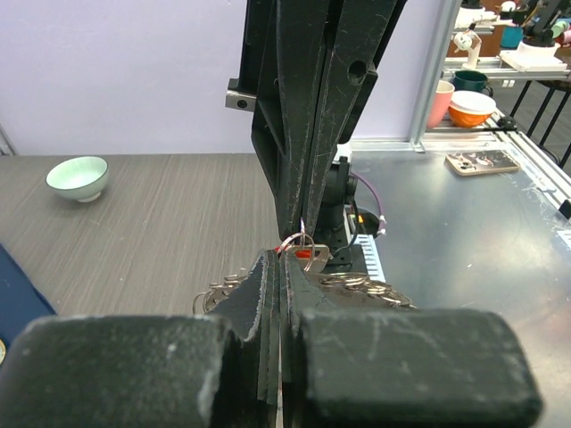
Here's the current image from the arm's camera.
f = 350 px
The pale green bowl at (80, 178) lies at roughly 701 millimetres from the camera.
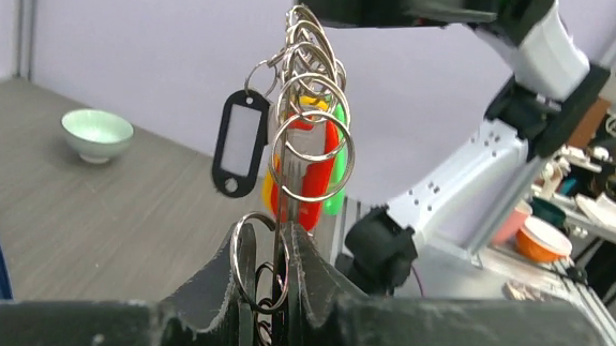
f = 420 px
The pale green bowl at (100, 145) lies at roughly 638 millimetres from the camera.
